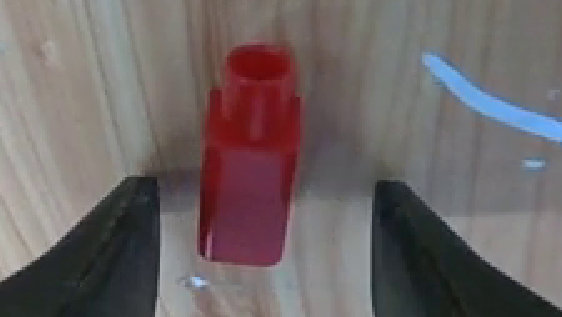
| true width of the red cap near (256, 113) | 1.2 cm |
